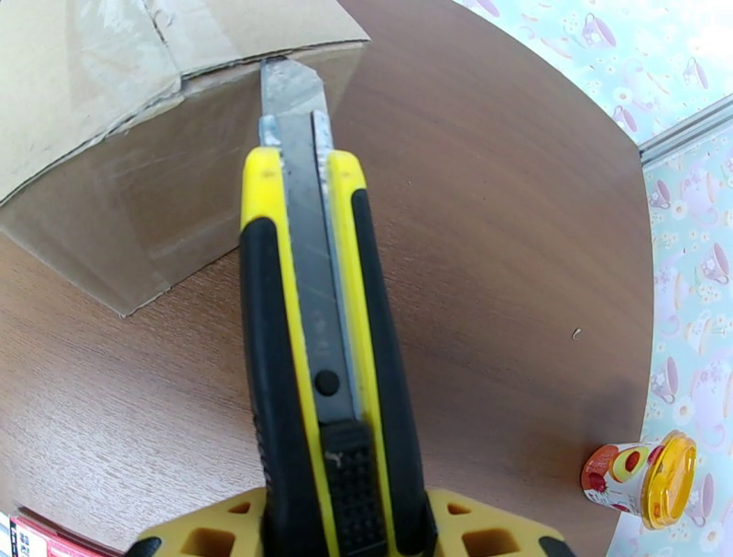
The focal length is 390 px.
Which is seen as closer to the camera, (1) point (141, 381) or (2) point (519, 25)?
(1) point (141, 381)

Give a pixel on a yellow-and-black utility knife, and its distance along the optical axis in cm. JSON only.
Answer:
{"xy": [311, 302], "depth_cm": 7.6}

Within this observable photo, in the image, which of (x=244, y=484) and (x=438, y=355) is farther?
(x=438, y=355)

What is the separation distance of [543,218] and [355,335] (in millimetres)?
331

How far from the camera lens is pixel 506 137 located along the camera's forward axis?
34.0 cm

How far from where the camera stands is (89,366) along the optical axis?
196 mm

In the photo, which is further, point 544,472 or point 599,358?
point 599,358

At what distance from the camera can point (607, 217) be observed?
0.381 m

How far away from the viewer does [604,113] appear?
446mm

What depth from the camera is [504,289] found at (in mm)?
301

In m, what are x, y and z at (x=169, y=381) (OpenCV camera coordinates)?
(-0.112, 0.046, 0.213)

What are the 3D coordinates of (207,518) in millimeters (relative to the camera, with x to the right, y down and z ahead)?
(-32, 47, 71)

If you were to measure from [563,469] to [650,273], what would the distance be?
1.013ft

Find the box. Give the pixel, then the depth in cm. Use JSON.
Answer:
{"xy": [101, 119], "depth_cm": 6.9}

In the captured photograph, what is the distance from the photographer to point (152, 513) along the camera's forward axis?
0.630 feet

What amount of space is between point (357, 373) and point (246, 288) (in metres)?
0.027

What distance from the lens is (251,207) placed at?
0.075 meters

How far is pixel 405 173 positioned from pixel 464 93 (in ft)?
0.462

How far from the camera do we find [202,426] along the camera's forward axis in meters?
0.214
